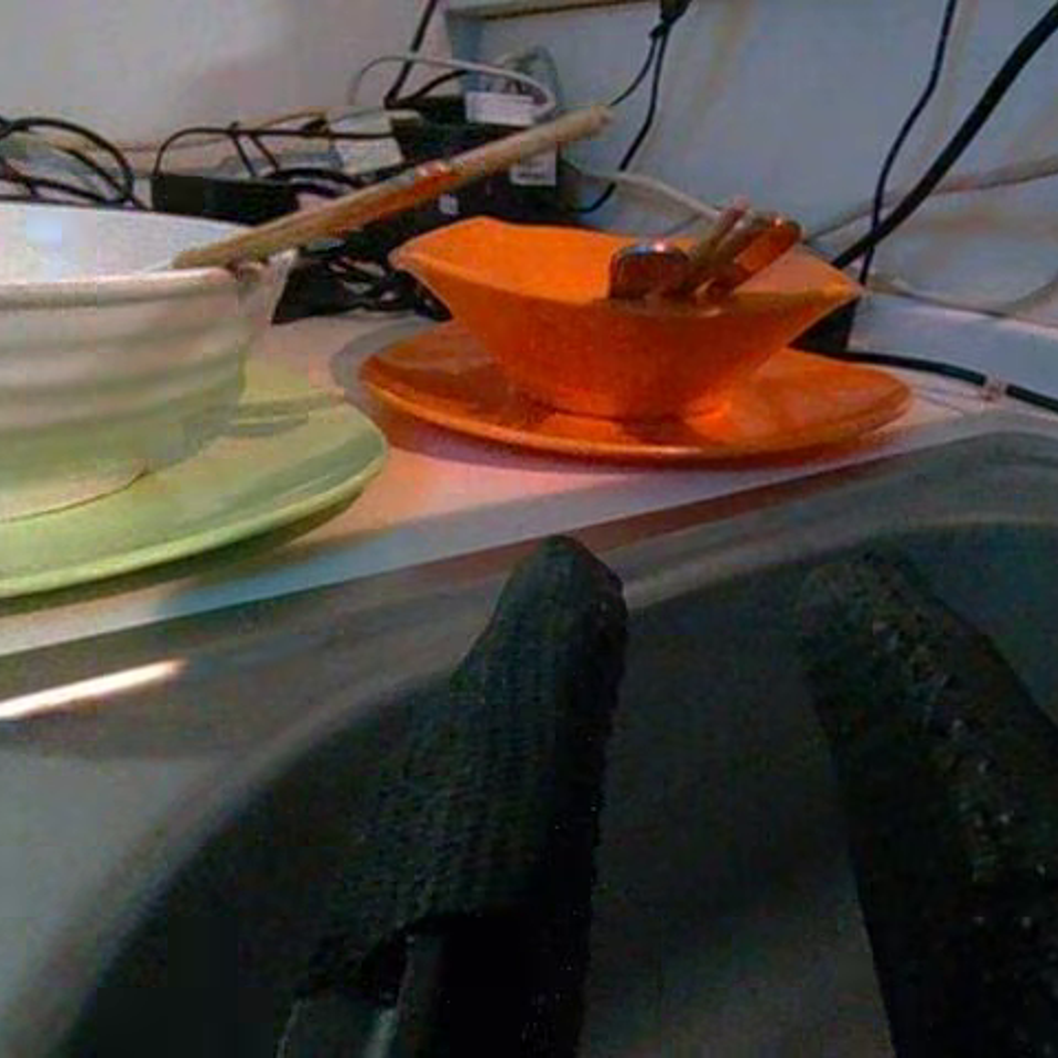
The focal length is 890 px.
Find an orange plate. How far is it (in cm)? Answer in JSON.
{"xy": [805, 402], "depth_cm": 35.2}
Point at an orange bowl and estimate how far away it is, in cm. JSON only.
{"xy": [644, 375], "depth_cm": 31.3}
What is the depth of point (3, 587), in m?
0.180
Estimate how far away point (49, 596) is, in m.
0.193
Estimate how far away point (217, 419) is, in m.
0.241
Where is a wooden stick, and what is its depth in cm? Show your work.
Pixel: (428, 181)
Opposite edges: (192, 268), (608, 116)
Size in pixels = √((608 - 192)² + (268 - 116)²) = 443 px
Actual size ≈ 10.3 cm
Depth = focal length × actual size / size in pixels = 890 × 10.3 / 443 = 20.7 cm
